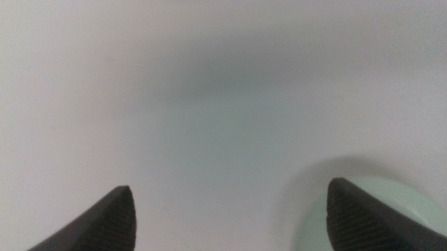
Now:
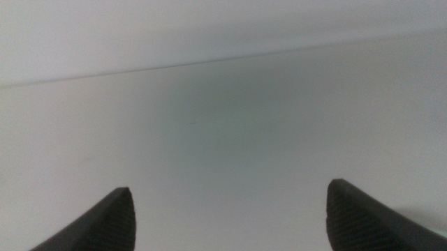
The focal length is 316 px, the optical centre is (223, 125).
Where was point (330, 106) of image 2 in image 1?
[278, 47]
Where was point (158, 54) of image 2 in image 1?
out of view
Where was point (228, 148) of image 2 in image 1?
[154, 91]
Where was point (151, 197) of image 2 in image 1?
[50, 149]
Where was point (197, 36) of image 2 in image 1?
out of view
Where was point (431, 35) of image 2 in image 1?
out of view
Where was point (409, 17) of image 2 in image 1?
out of view
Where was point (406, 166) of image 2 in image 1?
[354, 115]
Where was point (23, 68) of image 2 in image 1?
out of view
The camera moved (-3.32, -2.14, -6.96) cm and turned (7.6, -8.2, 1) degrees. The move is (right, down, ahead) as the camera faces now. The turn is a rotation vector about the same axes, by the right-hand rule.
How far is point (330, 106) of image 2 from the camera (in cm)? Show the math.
In image 1: (278, 47)
Lens distortion: small
With the camera's turn undone = (278, 47) rotated by (-7.6, 8.2, -1) degrees = (323, 87)
Disparity in y = 87 - 106 = -19 px
Pixels from centre = 87 - 125 = -38 px
Depth = (focal length · move down - pixels from centre · move ahead) / disparity = (316 · (-2.14) - (-38) · (-6.96)) / (-19) = (-676.24 - 264.48) / (-19) = -940.72 / (-19) = 49.5 cm
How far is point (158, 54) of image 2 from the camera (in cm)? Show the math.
In image 1: out of view, so can't triangulate
Estimated depth ≈ 51.2 cm
